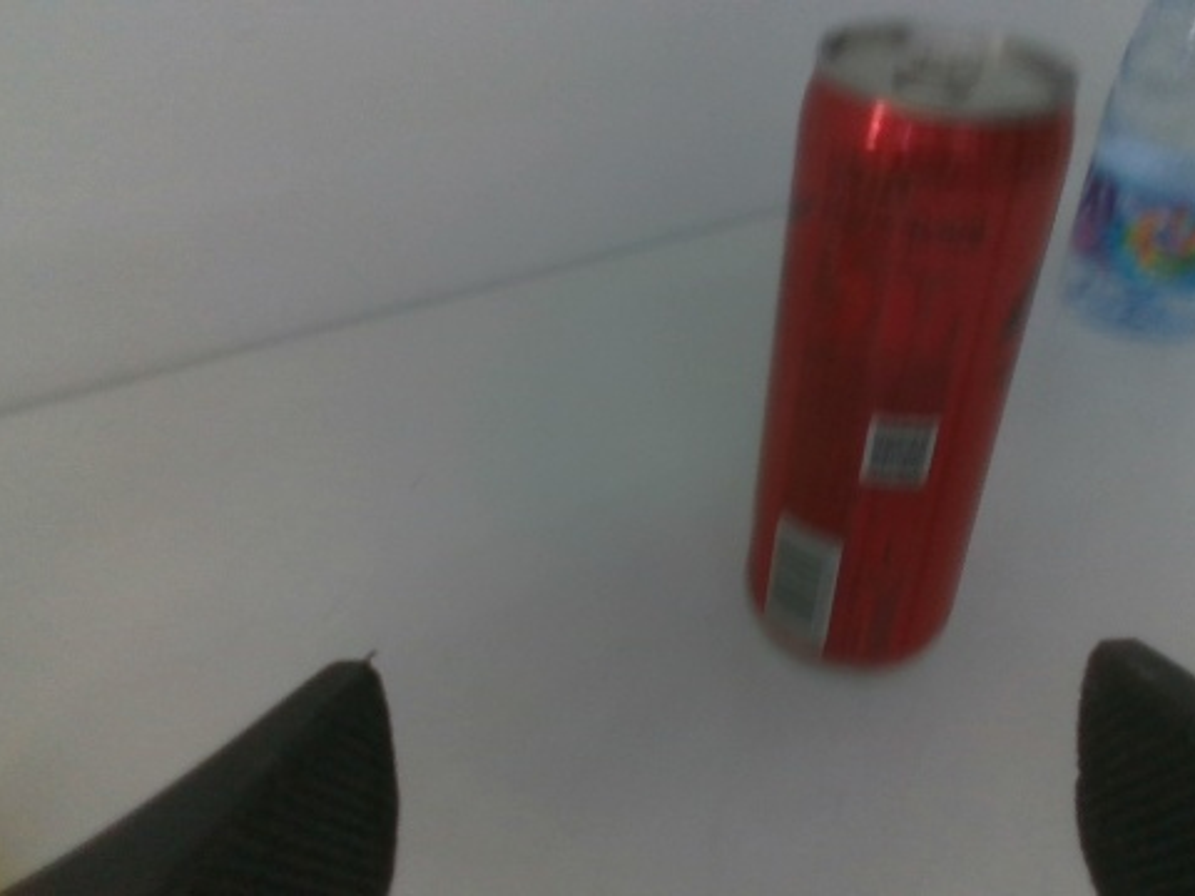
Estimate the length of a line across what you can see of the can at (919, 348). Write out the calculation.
True size: about 5.4 cm
Endpoints: (774, 330), (1011, 361)
Size in the image = sqrt((1011 - 774)^2 + (361 - 330)^2) = 239 px
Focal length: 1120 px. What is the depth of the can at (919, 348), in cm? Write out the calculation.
Distance from the camera = focal length * true size / size in the image = 1120 * 5.4 / 239 = 25.3 cm
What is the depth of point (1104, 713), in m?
0.109
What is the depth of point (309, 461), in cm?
35.8
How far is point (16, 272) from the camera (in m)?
0.373
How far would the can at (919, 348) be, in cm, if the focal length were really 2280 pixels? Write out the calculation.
Distance from the camera = focal length * true size / size in the image = 2280 * 5.4 / 239 = 51.5 cm
